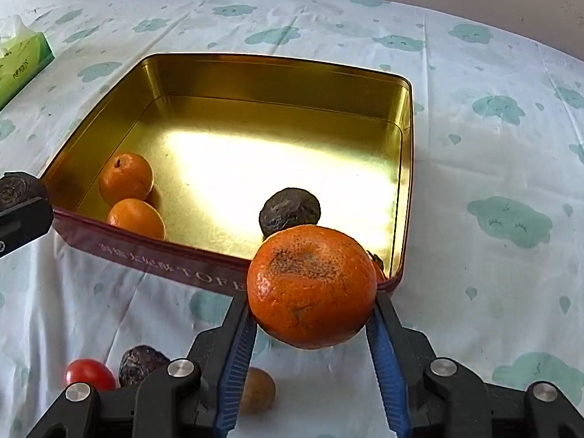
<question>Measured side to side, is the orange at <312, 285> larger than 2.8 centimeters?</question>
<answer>Yep</answer>
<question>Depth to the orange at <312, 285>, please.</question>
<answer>Somewhere near 3.9 inches.</answer>
